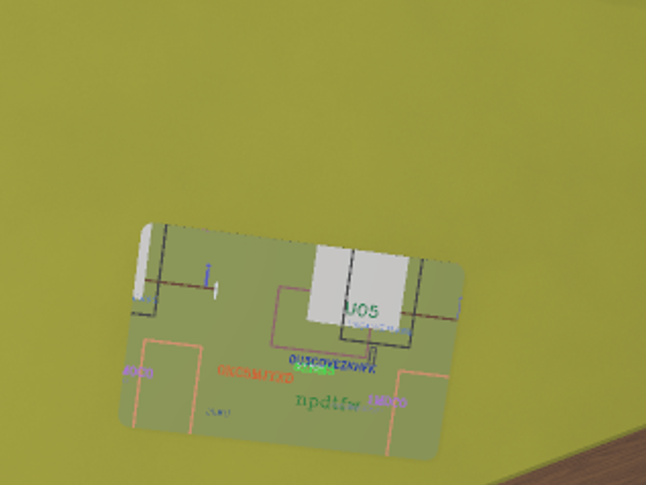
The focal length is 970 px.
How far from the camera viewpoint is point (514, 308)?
263mm

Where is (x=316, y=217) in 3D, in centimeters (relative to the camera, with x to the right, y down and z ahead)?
(-0.2, -0.7, 25.5)

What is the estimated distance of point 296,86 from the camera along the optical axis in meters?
0.251

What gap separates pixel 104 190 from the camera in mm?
248

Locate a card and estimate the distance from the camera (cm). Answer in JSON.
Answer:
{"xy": [290, 343], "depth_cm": 25.6}

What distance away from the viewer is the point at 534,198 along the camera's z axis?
261mm

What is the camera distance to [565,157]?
0.261 metres

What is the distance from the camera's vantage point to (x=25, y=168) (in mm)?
245

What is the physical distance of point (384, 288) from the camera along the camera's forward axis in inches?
10.13

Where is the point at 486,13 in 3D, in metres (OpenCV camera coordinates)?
(0.043, -0.060, 0.255)

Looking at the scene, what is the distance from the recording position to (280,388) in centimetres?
25.6
